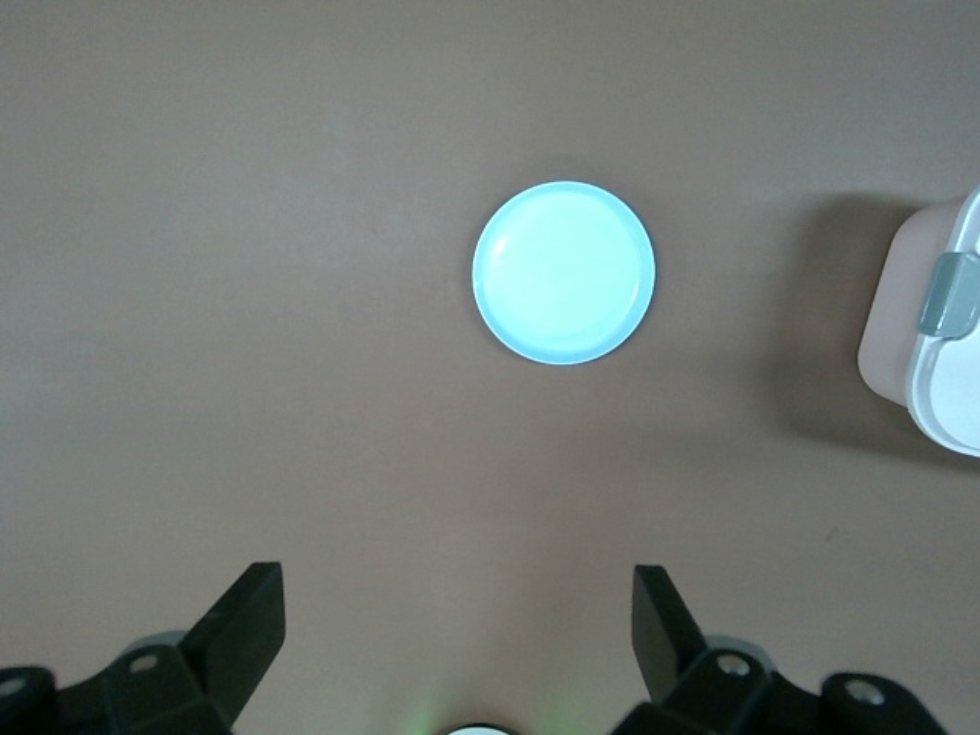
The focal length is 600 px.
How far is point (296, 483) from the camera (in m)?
0.687
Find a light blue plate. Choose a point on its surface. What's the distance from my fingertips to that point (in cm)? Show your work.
Where the fingertips would meet: at (457, 598), depth ≈ 16.4 cm
Light blue plate: at (562, 261), depth ≈ 61.6 cm
Ahead = object depth − fingertip depth = 61.6 − 16.4 = 45.2 cm
Right of the fingertips ≈ 8.1 cm
Down from the fingertips ≈ -17.9 cm
Distance = √(ahead² + right² + down²) = √(45.2² + 8.1² + (-17.9)²) = 49.3 cm
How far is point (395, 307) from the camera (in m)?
0.644
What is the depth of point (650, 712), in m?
0.086
